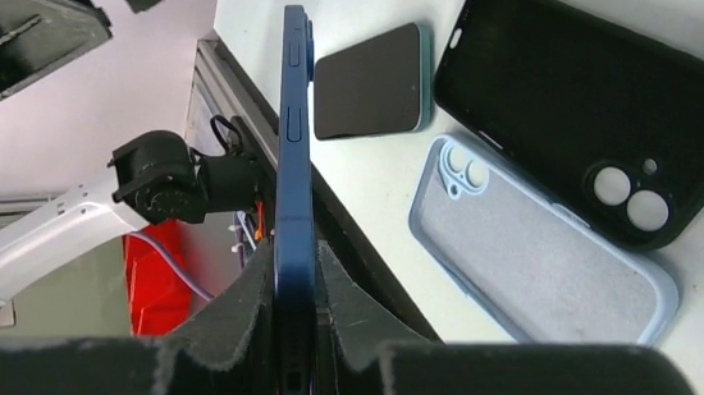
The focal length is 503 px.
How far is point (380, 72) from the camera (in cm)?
35.2
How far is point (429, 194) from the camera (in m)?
0.322
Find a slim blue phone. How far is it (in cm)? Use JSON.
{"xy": [294, 109], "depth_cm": 13.5}
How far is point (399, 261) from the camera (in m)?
0.357
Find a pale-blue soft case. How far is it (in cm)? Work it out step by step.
Location: (544, 262)
Opposite edges: (416, 187), (649, 344)
Apparent size = √((649 − 416)² + (344 − 187)²) = 281 px
Actual size ≈ 15.2 cm
Depth = focal length × actual size / apparent size = 503 × 15.2 / 281 = 27.2 cm
